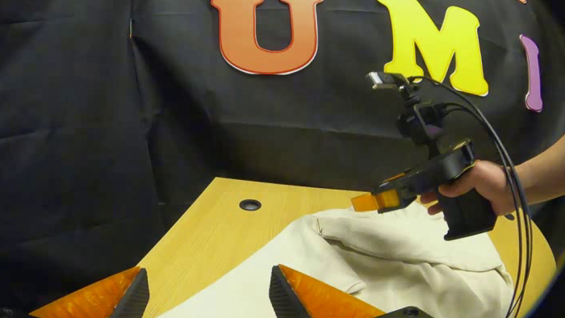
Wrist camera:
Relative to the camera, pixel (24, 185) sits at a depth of 39.4 cm.
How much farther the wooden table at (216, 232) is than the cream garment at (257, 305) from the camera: 16.7 cm.
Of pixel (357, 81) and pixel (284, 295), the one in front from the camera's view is pixel (284, 295).
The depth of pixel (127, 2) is 52.5 cm.
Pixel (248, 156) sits 73.2 cm from the camera.
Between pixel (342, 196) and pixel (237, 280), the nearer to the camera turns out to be pixel (237, 280).
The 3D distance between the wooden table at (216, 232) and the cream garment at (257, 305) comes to 20.4 cm.
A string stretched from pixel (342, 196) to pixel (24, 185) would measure 83.4 cm.
